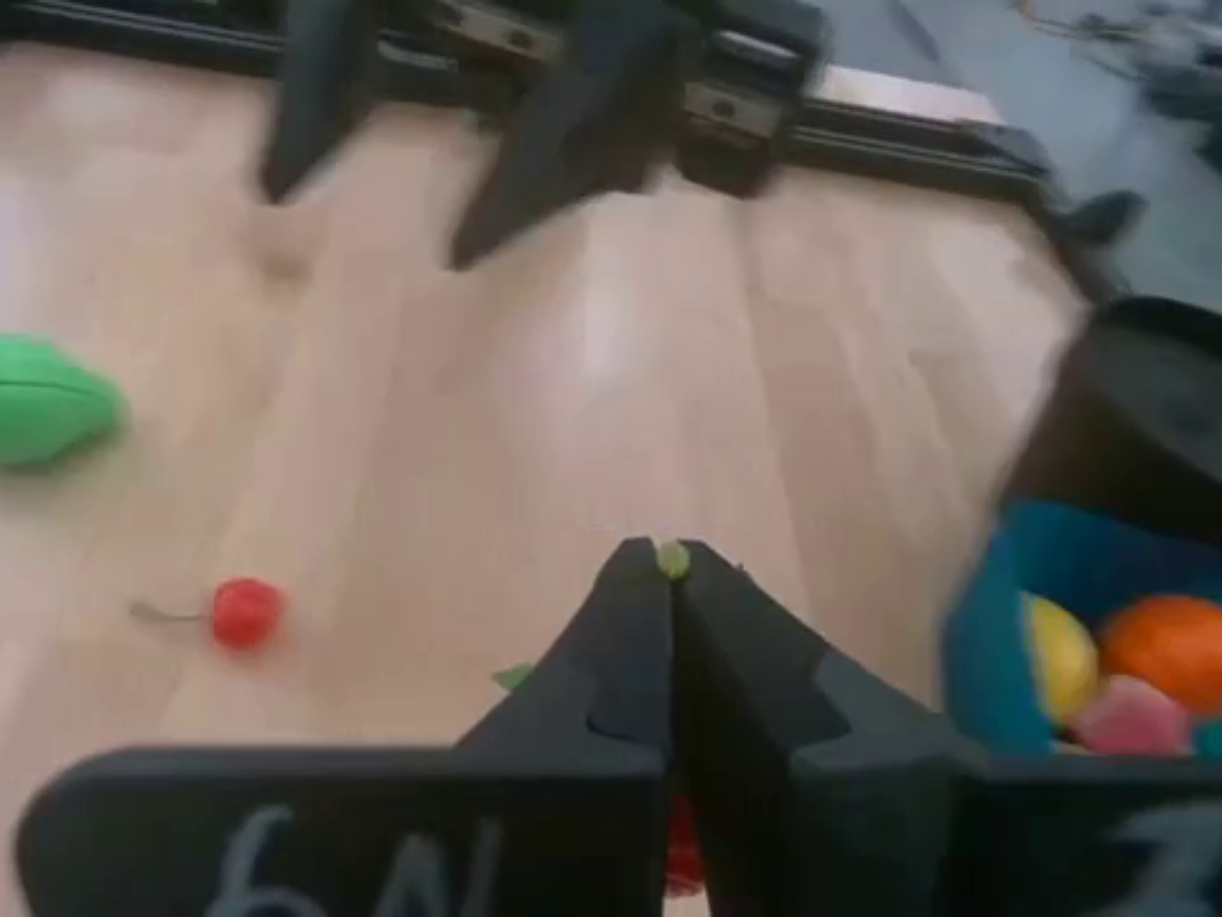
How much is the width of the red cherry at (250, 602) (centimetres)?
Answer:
roughly 2.2 centimetres
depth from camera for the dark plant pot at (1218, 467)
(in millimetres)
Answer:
roughly 320 millimetres
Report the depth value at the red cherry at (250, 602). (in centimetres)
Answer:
roughly 28.1 centimetres
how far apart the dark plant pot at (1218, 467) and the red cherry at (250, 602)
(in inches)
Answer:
roughly 14.5 inches
